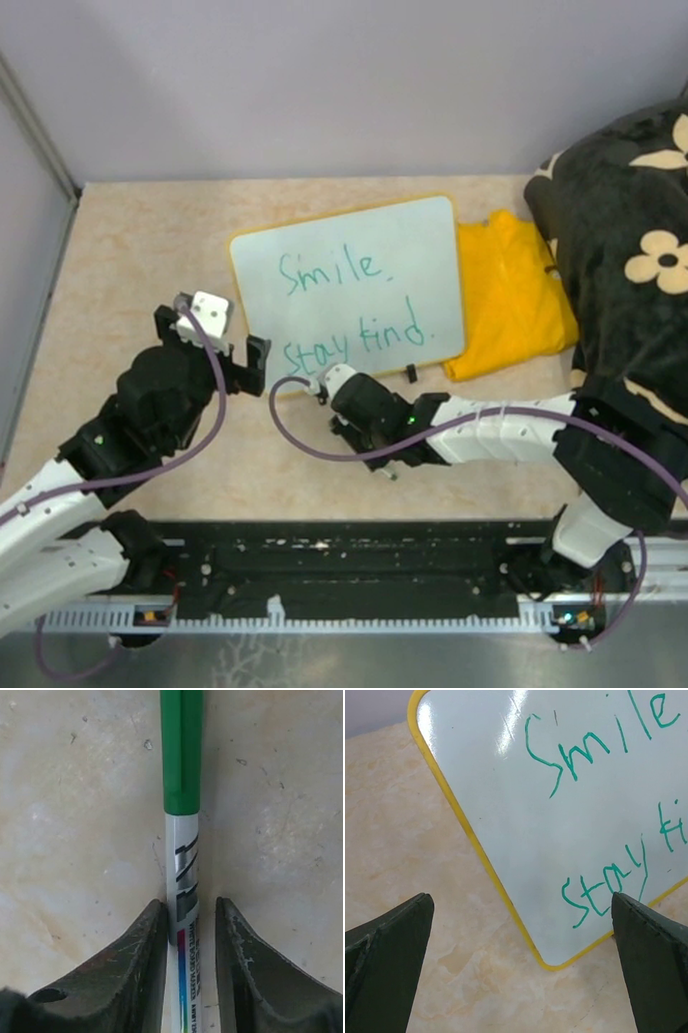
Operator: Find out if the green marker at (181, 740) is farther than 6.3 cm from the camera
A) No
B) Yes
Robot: B
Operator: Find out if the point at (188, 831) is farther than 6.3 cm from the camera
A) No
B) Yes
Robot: B
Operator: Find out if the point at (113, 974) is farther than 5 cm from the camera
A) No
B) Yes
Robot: B
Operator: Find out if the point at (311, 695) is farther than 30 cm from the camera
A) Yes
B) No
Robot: B
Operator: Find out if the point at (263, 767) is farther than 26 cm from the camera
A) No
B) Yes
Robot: A
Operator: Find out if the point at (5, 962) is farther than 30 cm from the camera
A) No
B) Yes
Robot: A
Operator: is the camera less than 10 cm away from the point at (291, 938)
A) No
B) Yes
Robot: A
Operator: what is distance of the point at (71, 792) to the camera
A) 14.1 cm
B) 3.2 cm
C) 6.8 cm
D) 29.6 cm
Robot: A
